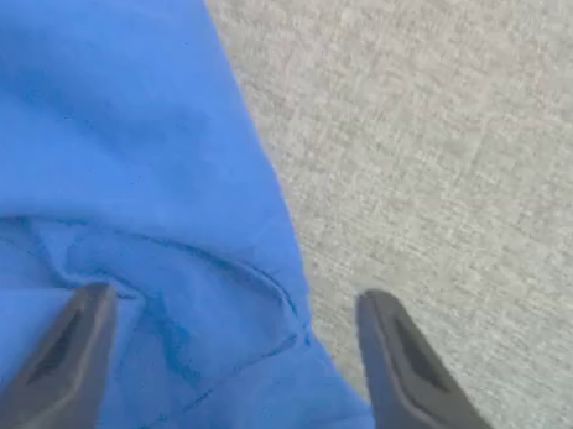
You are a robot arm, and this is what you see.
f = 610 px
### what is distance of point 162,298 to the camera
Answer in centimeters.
10.9 centimeters

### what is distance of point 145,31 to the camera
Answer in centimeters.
11.0 centimeters

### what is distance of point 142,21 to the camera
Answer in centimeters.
11.0 centimeters

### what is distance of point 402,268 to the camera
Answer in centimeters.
13.7 centimeters

